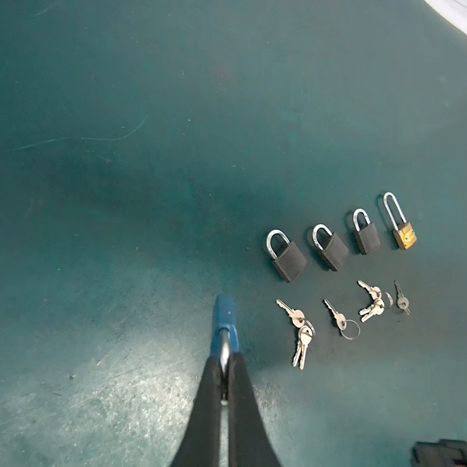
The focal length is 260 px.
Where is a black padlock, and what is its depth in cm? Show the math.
Location: (366, 236)
Opposite edges: (357, 209), (371, 251)
Apparent size = √((371 - 357)² + (251 - 209)²) = 44 px
Physical size ≈ 5.2 cm
Distance from the camera = focal length × physical size / apparent size = 260 × 5.2 / 44 = 30.7 cm
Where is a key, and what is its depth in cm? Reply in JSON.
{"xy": [295, 313], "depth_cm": 27.7}
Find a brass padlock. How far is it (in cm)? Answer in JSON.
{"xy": [404, 234], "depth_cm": 34.7}
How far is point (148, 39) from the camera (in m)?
0.252
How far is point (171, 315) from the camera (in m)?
0.228
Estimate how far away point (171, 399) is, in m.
0.219
